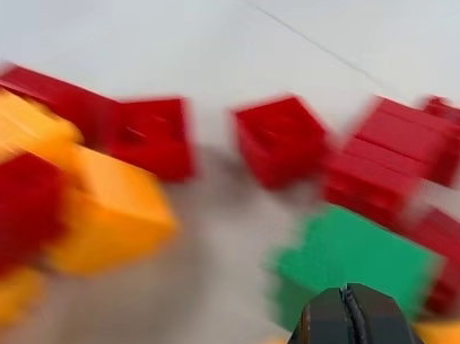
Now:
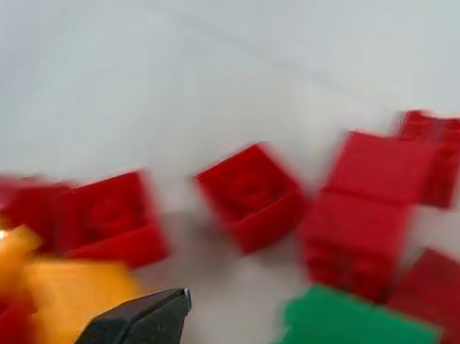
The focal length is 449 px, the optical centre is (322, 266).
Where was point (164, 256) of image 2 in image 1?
[192, 176]
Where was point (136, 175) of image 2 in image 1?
[179, 101]
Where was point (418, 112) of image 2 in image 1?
[438, 98]
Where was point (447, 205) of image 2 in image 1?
[452, 184]
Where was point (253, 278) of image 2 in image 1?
[271, 210]
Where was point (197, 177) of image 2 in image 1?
[235, 114]
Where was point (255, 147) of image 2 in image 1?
[293, 97]
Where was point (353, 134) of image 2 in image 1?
[382, 99]
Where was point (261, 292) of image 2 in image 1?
[276, 223]
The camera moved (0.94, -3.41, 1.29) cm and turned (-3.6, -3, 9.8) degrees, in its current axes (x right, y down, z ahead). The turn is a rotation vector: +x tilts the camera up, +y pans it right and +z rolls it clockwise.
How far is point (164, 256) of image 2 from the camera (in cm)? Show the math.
In image 1: (192, 176)
Lens distortion: small
Corrected for the turn = (192, 176) rotated by (3.6, 3, -9.8) degrees = (200, 169)
Disparity in y = 169 - 256 = -87 px
Pixels from centre = 169 - 266 = -97 px
Depth = (focal length * move down - pixels from centre * move ahead) / disparity = (449 * (-3.41) - (-97) * 1.29) / (-87) = (-1531.09 - (-125.13)) / (-87) = -1405.96 / (-87) = 16.2 cm
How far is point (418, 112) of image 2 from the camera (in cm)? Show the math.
In image 1: (438, 98)
Lens distortion: small
Corrected for the turn = (438, 98) rotated by (3.6, 3, -9.8) degrees = (433, 42)
Disparity in y = 42 - 112 = -70 px
Pixels from centre = 42 - 266 = -224 px
Depth = (focal length * move down - pixels from centre * move ahead) / disparity = (449 * (-3.41) - (-224) * 1.29) / (-70) = (-1531.09 - (-288.96)) / (-70) = -1242.13 / (-70) = 17.7 cm
